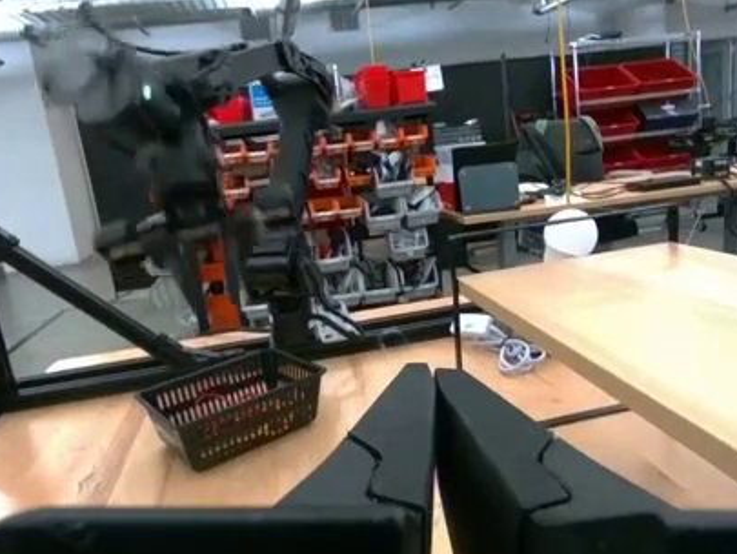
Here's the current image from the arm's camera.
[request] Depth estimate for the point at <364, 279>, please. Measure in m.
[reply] approx. 2.310 m
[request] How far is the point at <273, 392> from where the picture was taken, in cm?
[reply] approx. 53.9 cm
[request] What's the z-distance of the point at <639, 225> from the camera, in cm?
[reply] approx. 298.1 cm
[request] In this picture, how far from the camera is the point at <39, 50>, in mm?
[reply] approx. 4061 mm
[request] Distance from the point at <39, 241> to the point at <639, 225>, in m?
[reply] approx. 3.955 m
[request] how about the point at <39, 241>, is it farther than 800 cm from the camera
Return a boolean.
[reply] false
